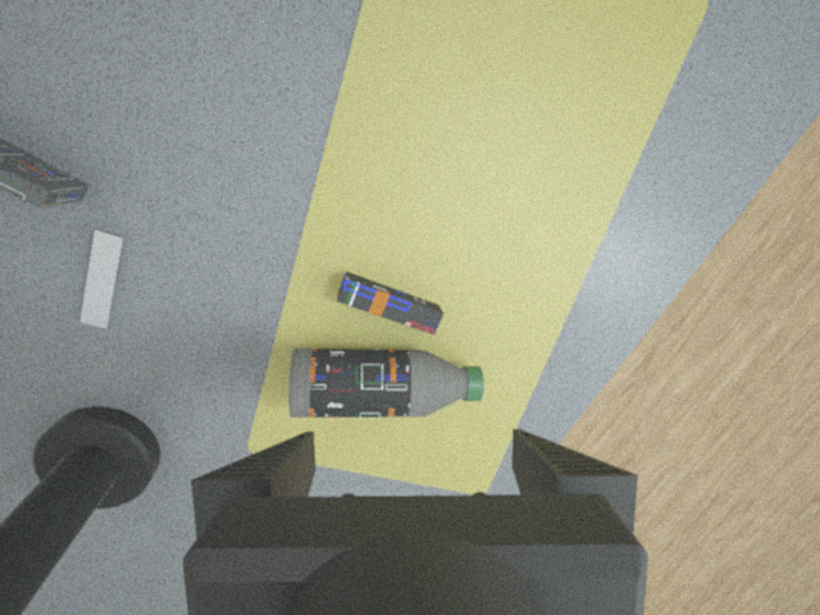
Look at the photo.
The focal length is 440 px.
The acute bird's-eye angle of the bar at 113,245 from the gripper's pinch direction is 69°.
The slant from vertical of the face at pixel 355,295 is 90°.
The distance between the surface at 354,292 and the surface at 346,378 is 6.5 cm.
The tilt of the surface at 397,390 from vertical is 73°.
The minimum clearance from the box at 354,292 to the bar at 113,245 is 16.0 cm.
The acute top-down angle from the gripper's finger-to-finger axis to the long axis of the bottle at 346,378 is 5°.
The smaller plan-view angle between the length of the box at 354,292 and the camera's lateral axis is 23°.
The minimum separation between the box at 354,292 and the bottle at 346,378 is 1.5 cm.
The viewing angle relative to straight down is 20°.
